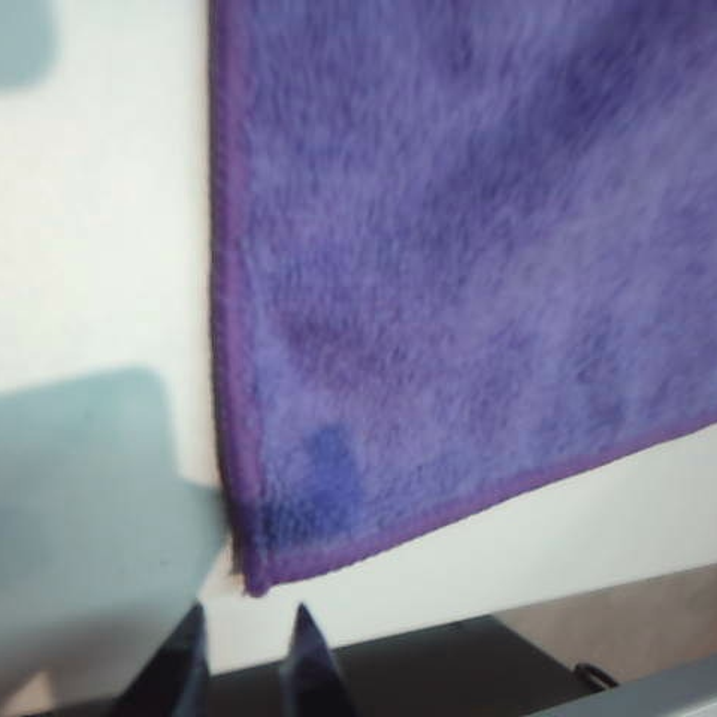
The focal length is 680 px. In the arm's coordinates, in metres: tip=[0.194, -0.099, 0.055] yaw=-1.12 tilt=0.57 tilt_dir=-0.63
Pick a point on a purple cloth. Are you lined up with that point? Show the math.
Purple cloth: at (498, 215)
Where the gripper would land: (181, 535)
Gap right in the picture: about 0.061 m
Gap up in the picture: about 0.056 m
Picture right, in the arm's axes = (cos(yaw), sin(yaw)) = (cos(-1.12), sin(-1.12)) = (0.436, -0.900)
Picture up, in the arm's axes = (-sin(yaw), cos(yaw)) = (0.900, 0.436)
Move = gap right * picture right + gap up * picture up = 0.061 * (0.436, -0.900) + 0.056 * (0.900, 0.436) = (0.077, -0.030) m
Target = tip + move = (0.194, -0.099) + (0.077, -0.030) = (0.271, -0.129) m
Distance to move = sqrt(0.077^2 + (-0.030)^2) = 0.083 m
Lined up (within 0.02 m)? 0.083 >= 0.02, so no
